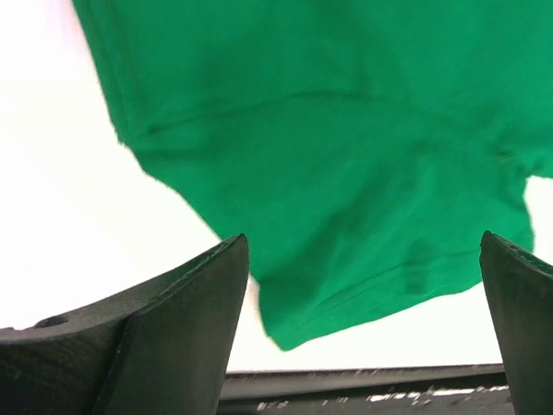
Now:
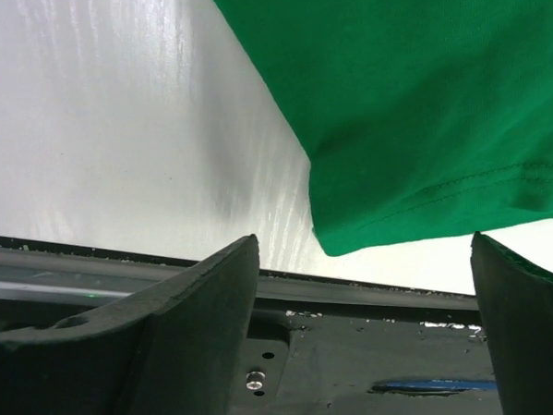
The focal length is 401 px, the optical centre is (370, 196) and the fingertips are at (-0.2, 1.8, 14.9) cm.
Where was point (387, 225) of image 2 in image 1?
[320, 321]
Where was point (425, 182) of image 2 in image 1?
[335, 288]
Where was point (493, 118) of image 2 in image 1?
[369, 240]
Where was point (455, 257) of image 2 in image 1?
[380, 337]
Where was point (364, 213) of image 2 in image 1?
[297, 315]
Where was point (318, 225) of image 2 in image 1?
[269, 330]
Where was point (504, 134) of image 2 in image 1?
[381, 248]
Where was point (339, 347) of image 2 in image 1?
out of view
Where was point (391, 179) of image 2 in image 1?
[313, 289]
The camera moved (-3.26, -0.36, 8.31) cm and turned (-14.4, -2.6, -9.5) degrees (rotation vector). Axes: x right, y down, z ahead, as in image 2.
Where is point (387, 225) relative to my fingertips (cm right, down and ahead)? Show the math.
Same point in image 1: (320, 321)
Lens distortion: small
With the camera's turn undone = (320, 321) rotated by (14.4, 2.6, 9.5) degrees = (329, 209)
Disparity in x = 329 - 387 = -58 px
Pixels from centre = 329 - 370 = -41 px
Depth = (focal length * move right - pixels from centre * move ahead) / disparity = (401 * (-3.26) - (-41) * 8.31) / (-58) = (-1307.26 - (-340.71)) / (-58) = -966.55 / (-58) = 16.7 cm
Right of the camera = (x - centre x) * depth / focal length = (387 - 370) * 16.7 / 401 = 0.7 cm
Down from the camera = (y - centre y) * depth / focal length = (225 - 196) * 16.7 / 401 = 1.2 cm
Offset = (right, down, depth) - fingertips = (0.7, 1.2, 16.7) - (-0.2, 1.8, 14.9) = (0.9, -0.6, 1.8) cm
Between the fingers? no
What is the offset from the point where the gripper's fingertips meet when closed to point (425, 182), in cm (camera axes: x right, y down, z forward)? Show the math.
Same point in image 1: (335, 288)
Lens distortion: small
With the camera's turn undone = (335, 288) rotated by (14.4, 2.6, 9.5) degrees = (348, 181)
Disparity in x = 348 - 425 = -77 px
Pixels from centre = 348 - 370 = -22 px
Depth = (focal length * move right - pixels from centre * move ahead) / disparity = (401 * (-3.26) - (-22) * 8.31) / (-77) = (-1307.26 - (-182.82)) / (-77) = -1124.44 / (-77) = 14.6 cm
Right of the camera = (x - centre x) * depth / focal length = (425 - 370) * 14.6 / 401 = 2.0 cm
Down from the camera = (y - centre y) * depth / focal length = (182 - 196) * 14.6 / 401 = -0.5 cm
Offset = (right, down, depth) - fingertips = (2.0, -0.5, 14.6) - (-0.2, 1.8, 14.9) = (2.2, -2.3, -0.3) cm
Between the fingers? no
